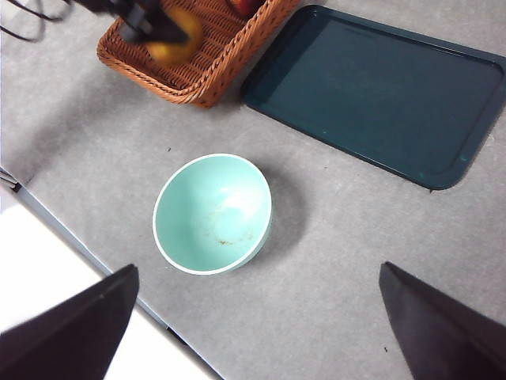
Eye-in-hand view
Would turning the camera to the right make the tray at <379, 94> drift toward the edge of the frame?
A: yes
B: no
Answer: B
Where would you grab the tray at <379, 94>, its right or left side, to pull it in toward the middle of the image?
A: right
B: left
Answer: B
